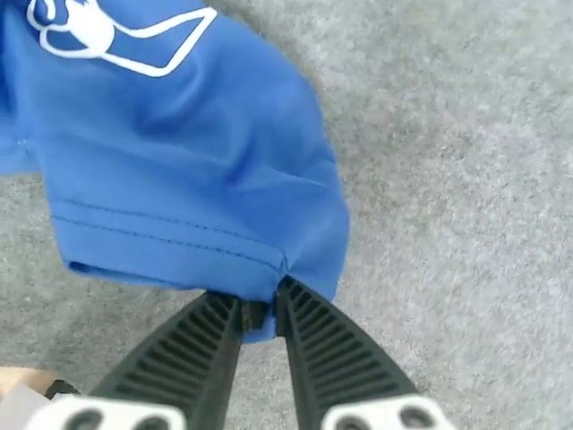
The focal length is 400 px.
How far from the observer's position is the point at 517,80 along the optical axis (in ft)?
0.972

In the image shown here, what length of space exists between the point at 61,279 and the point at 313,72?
0.193 m

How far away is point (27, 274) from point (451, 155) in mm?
280

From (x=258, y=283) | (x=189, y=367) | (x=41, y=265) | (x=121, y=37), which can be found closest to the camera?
(x=189, y=367)

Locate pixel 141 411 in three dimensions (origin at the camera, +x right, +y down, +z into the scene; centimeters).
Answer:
(-2.7, 3.5, 7.2)

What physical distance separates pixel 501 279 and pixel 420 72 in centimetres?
17.3

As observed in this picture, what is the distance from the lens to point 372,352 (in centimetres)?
9.3

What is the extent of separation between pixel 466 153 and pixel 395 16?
0.107m

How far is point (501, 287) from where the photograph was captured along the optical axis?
0.320 m

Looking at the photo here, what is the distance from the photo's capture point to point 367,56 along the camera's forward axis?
262mm

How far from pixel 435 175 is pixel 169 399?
252mm

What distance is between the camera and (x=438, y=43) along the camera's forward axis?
0.274 meters

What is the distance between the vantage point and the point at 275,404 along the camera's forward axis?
28.0 cm

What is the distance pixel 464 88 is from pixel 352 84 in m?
0.085

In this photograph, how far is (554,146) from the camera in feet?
1.031

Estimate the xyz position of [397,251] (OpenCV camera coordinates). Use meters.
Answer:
(0.073, 0.026, 0.290)

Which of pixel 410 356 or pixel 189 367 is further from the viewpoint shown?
pixel 410 356

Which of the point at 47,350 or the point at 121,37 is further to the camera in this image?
the point at 47,350

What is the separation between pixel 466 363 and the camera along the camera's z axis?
322mm

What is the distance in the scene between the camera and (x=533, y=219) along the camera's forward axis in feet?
1.044

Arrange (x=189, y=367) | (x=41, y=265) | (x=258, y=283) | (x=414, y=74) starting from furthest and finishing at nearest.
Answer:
(x=414, y=74), (x=41, y=265), (x=258, y=283), (x=189, y=367)

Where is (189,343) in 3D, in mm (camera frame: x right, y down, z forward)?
(-25, 30, 96)
